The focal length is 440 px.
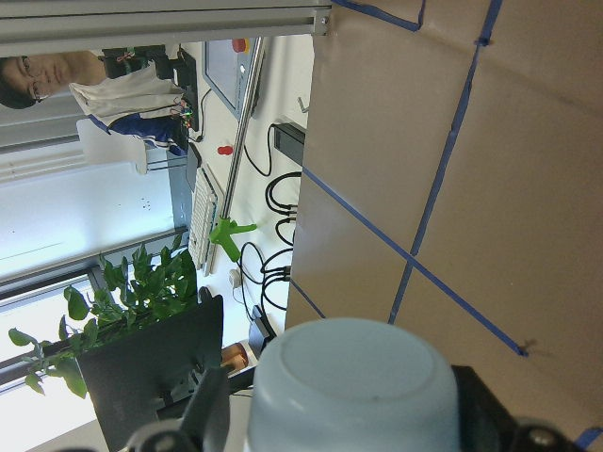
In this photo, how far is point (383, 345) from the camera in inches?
5.27

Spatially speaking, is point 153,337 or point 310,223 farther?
point 153,337

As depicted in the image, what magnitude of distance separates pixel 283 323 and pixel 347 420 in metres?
0.920

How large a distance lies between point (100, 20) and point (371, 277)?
17.20 inches

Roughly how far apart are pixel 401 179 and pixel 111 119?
1258 millimetres

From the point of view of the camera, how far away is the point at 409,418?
0.112m

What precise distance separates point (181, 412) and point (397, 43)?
989mm

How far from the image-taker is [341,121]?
57.0 centimetres

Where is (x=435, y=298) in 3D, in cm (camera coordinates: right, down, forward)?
(15.6, 8.5, 51.7)

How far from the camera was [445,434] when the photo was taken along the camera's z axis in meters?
0.117

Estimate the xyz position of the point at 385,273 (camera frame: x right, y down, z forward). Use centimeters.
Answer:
(10.9, 6.3, 58.3)

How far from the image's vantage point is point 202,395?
12.9 cm

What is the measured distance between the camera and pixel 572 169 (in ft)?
1.141

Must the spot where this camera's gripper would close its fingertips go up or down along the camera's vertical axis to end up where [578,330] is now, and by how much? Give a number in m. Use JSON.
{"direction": "down", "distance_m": 0.034}

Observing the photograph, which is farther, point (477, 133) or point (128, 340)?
point (128, 340)

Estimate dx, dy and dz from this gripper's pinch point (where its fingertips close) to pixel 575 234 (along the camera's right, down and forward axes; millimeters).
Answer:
(212, -51, 200)

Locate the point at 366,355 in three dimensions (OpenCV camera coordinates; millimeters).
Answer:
(19, 38, 129)

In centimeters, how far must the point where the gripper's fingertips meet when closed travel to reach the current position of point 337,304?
55.4

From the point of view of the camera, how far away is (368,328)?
14.3 centimetres

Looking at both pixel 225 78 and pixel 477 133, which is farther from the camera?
pixel 225 78

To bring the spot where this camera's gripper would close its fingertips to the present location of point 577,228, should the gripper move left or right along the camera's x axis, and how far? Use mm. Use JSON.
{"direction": "right", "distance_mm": 212}

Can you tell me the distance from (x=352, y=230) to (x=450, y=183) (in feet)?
0.626

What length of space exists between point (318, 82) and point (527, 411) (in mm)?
456

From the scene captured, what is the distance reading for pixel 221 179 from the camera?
3.773 ft

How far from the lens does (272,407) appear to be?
0.392 feet

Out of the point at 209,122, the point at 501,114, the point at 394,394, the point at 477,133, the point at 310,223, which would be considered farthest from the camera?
the point at 209,122

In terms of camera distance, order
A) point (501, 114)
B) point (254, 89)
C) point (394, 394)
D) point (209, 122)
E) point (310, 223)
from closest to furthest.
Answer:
point (394, 394) → point (501, 114) → point (310, 223) → point (254, 89) → point (209, 122)
